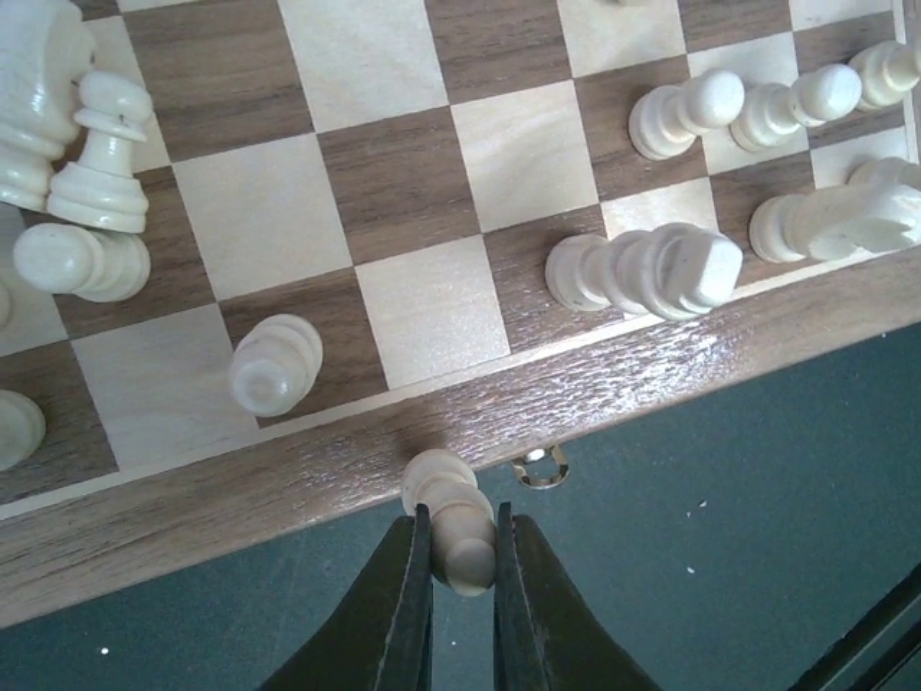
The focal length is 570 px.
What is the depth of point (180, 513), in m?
0.127
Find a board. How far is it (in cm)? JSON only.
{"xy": [366, 169], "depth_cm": 12.5}
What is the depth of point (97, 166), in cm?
10.3
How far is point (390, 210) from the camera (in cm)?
12.8
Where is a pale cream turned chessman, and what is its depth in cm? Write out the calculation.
Location: (97, 193)
Opposite edges: (94, 226), (119, 77)
Size in pixels = sqrt((119 - 94)**2 + (226 - 77)**2) = 151 px
Real size ~ 2.7 cm
Distance = focal length * real size / size in pixels = 570 * 2.7 / 151 = 10.2 cm
